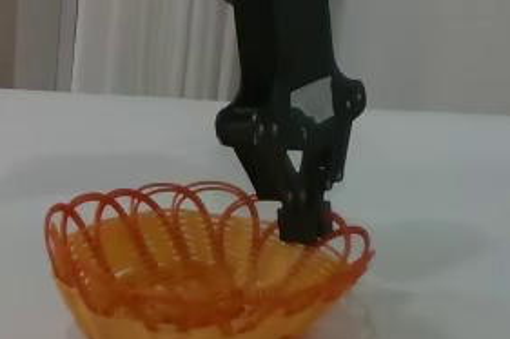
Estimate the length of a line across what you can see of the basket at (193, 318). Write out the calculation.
True size ≈ 12.8 cm
Edge pixels: (57, 280), (356, 280)
Size in pixels = 356 − 57 = 299 px
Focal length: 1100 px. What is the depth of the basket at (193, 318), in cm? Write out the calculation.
Depth = focal length × true size ÷ size in pixels = 1100 × 12.8 ÷ 299 = 47.1 cm
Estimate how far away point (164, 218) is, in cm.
53.4
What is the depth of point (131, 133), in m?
0.772
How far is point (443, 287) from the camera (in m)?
0.582
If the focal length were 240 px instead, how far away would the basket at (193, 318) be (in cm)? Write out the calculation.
Depth = focal length × true size ÷ size in pixels = 240 × 12.8 ÷ 299 = 10.3 cm
